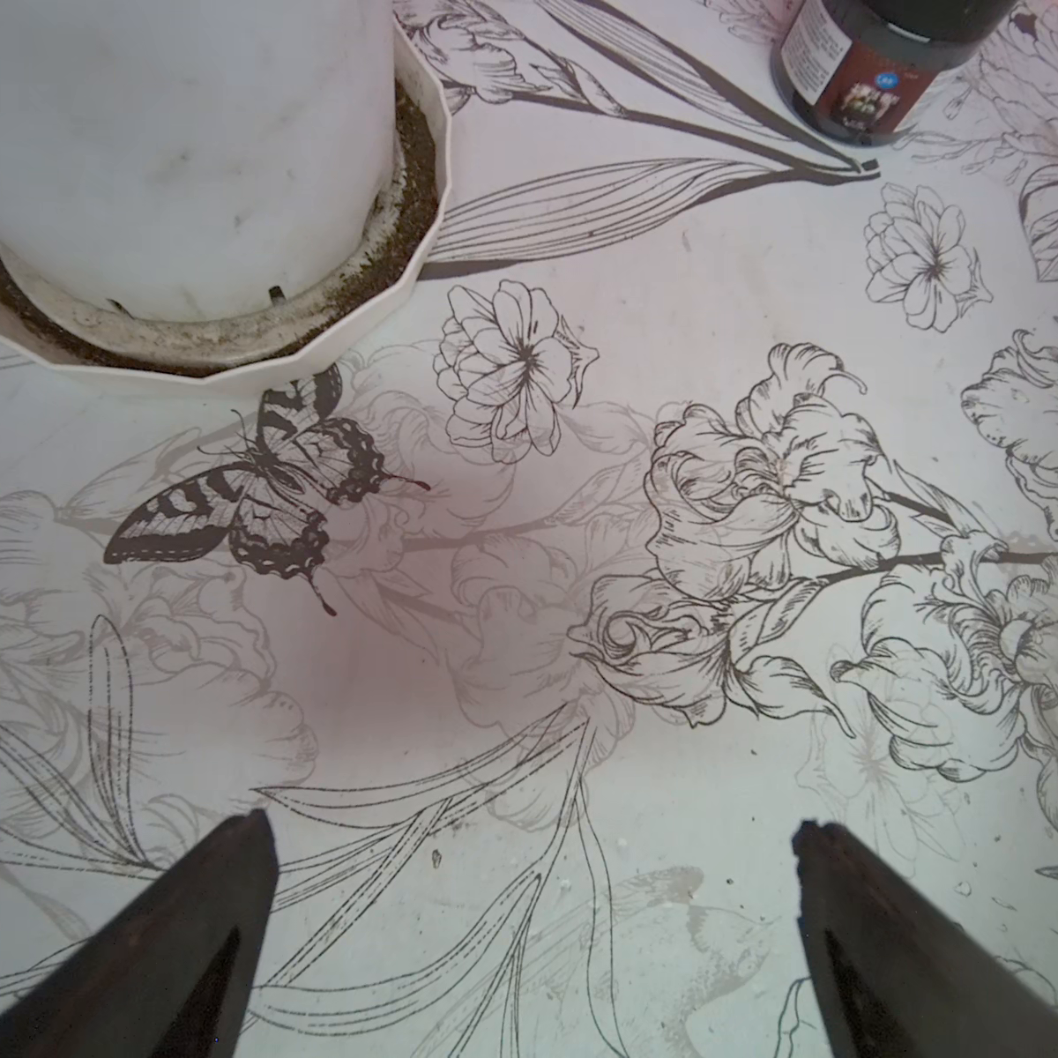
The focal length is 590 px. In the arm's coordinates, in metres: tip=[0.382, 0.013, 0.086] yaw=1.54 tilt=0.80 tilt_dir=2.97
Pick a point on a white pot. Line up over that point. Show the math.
White pot: pixel (162, 141)
Going straight down, the gripper lands at: (502, 802)
Offset right in the picture ≈ -0.082 m
Offset up in the picture ≈ 0.132 m
Picture right, in the arm's axes = (cos(yaw), sin(yaw)) = (cos(1.54), sin(1.54)) = (0.031, 1.000)
Picture up, in the arm's axes = (-sin(yaw), cos(yaw)) = (-1.000, 0.031)
Move = offset right * picture right + offset up * picture up = -0.082 * (0.031, 1.000) + 0.132 * (-1.000, 0.031) = (-0.135, -0.078) m
Target = tip + move = (0.382, 0.013) + (-0.135, -0.078) = (0.247, -0.065) m
Distance to move = sqrt((-0.135)^2 + (-0.078)^2) = 0.156 m
Lined up to begin with (within 0.02 m)? 0.156 >= 0.02, so no
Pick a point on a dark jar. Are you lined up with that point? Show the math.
Dark jar: pixel (861, 53)
Going straight down, the gripper lands at: (502, 802)
Offset right in the picture ≈ 0.127 m
Offset up in the picture ≈ 0.241 m
Picture right, in the arm's axes = (cos(yaw), sin(yaw)) = (cos(1.54), sin(1.54)) = (0.031, 1.000)
Picture up, in the arm's axes = (-sin(yaw), cos(yaw)) = (-1.000, 0.031)
Move = offset right * picture right + offset up * picture up = 0.127 * (0.031, 1.000) + 0.241 * (-1.000, 0.031) = (-0.237, 0.134) m
Target = tip + move = (0.382, 0.013) + (-0.237, 0.134) = (0.145, 0.147) m
Distance to move = sqrt((-0.237)^2 + 0.134^2) = 0.272 m
Lined up (within 0.02 m)? 0.272 >= 0.02, so no
